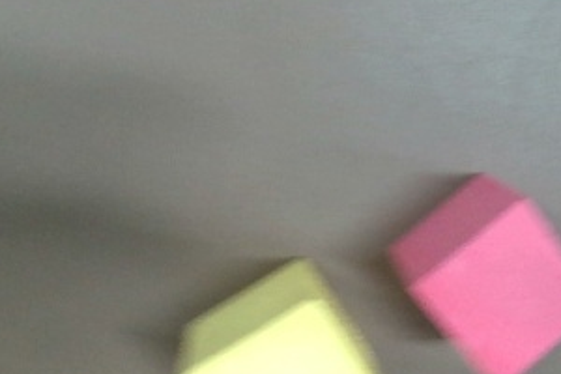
Please work out how wide the pink block at (485,264) is. No need to be exact.
=> 8 cm.
